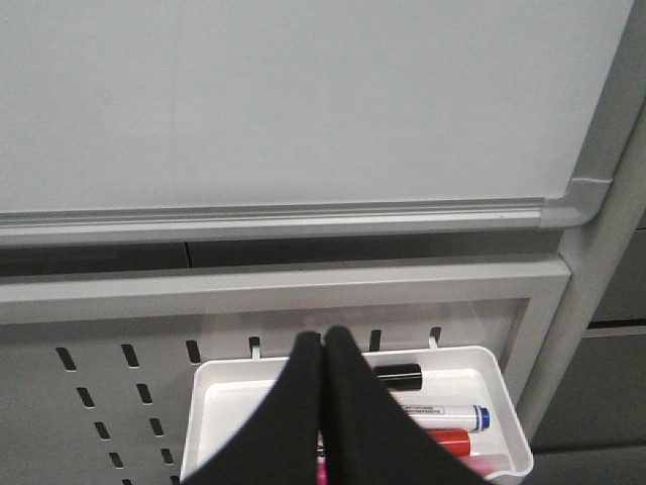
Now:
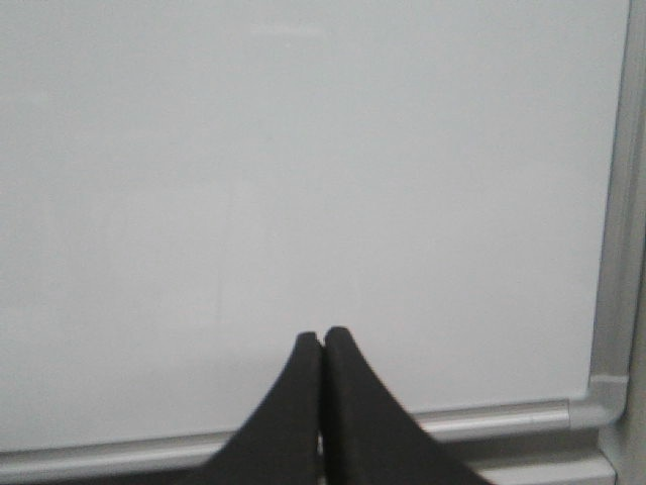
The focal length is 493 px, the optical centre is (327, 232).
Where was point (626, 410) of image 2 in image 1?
[599, 214]
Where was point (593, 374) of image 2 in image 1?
[575, 177]
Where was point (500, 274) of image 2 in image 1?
[506, 44]
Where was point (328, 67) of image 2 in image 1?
out of view
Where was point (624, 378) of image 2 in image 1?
[607, 180]
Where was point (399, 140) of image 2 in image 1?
out of view
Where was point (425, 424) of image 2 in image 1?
[392, 214]
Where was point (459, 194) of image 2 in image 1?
out of view
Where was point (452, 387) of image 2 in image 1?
[427, 177]
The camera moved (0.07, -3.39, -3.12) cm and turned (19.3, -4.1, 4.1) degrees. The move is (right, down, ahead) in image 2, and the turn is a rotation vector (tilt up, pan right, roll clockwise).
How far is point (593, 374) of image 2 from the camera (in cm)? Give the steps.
Match in image 1: (575, 177)
Lens distortion: small
Without the rotation = (575, 177) rotated by (-19.3, 4.1, -4.1) degrees = (626, 326)
Parallax in y = 326 - 374 = -48 px
Pixels from centre = 326 - 232 = 94 px
Depth = (focal length * move down - pixels from centre * move ahead) / parallax = (493 * (-3.39) - 94 * (-3.12)) / (-48) = (-1671.27 - (-293.28)) / (-48) = -1377.99 / (-48) = 28.7 cm
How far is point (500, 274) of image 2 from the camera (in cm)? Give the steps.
Match in image 1: (506, 44)
Lens distortion: small
Without the rotation = (506, 44) rotated by (-19.3, 4.1, -4.1) degrees = (525, 203)
Parallax in y = 203 - 274 = -71 px
Pixels from centre = 203 - 232 = -29 px
Depth = (focal length * move down - pixels from centre * move ahead) / parallax = (493 * (-3.39) - (-29) * (-3.12)) / (-71) = (-1671.27 - 90.48) / (-71) = -1761.75 / (-71) = 24.8 cm
